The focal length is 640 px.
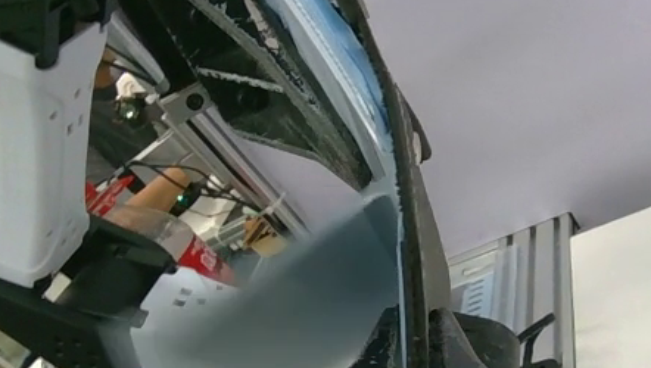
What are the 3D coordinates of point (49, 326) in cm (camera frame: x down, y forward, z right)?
(9.3, 43.6, -17.6)

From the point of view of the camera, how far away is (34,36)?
0.315m

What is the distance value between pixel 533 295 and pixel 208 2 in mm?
519

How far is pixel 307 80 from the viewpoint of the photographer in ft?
0.562

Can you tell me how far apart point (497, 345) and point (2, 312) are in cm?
32.5

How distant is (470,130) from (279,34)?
0.515 metres

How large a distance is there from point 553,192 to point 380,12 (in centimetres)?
26.3

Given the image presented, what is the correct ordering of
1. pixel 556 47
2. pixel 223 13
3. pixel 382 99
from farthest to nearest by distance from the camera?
pixel 556 47
pixel 223 13
pixel 382 99

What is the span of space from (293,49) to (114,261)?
33.4 centimetres

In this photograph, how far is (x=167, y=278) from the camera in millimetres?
461

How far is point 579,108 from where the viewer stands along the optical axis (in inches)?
24.10

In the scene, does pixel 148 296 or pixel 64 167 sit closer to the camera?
pixel 64 167

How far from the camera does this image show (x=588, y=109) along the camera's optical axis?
61.1 centimetres

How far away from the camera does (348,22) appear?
0.167 metres

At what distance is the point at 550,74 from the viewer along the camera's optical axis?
60.4 cm

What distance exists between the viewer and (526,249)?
68.0 centimetres

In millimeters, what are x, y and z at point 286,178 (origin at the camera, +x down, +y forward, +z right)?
(-5, 757, -42)

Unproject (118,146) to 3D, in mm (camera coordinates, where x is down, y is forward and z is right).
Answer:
(-39, 754, -224)

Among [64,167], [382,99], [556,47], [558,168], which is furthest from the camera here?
[558,168]

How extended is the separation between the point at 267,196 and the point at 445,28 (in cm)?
28.5

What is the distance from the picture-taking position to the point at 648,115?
1.949 feet

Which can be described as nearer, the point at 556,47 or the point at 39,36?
the point at 39,36

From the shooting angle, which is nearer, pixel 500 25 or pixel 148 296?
pixel 148 296
